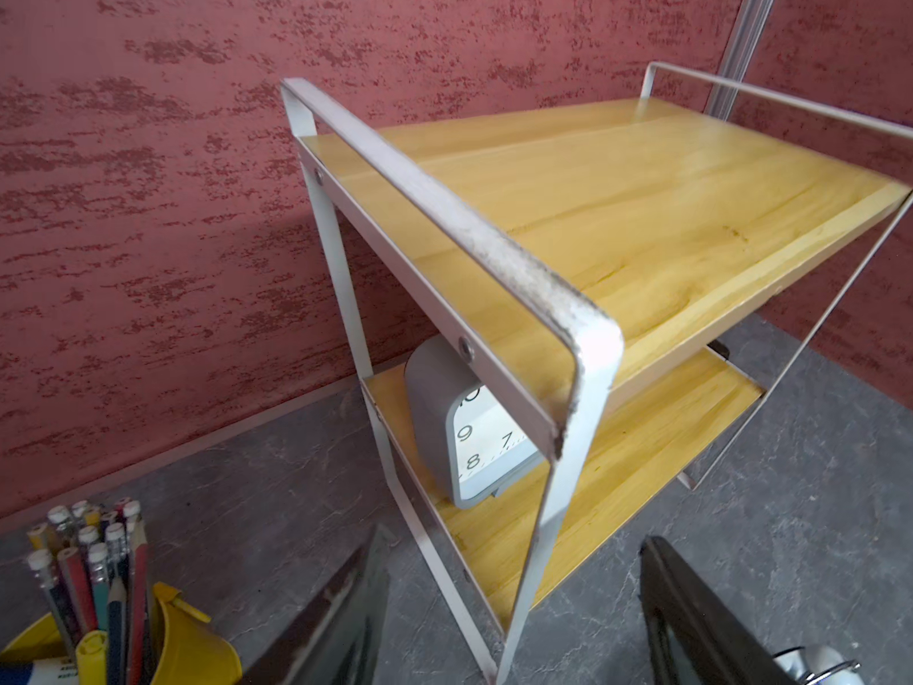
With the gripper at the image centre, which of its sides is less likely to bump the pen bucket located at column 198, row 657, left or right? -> right
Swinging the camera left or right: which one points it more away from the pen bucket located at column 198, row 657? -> right
